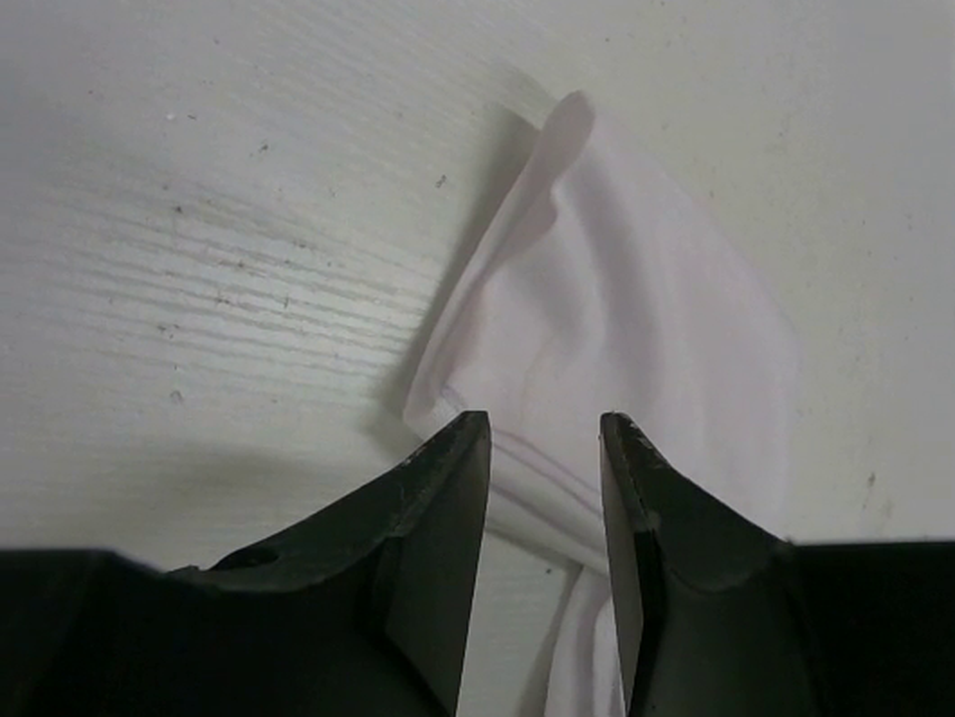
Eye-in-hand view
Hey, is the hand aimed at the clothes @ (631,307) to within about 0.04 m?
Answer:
no
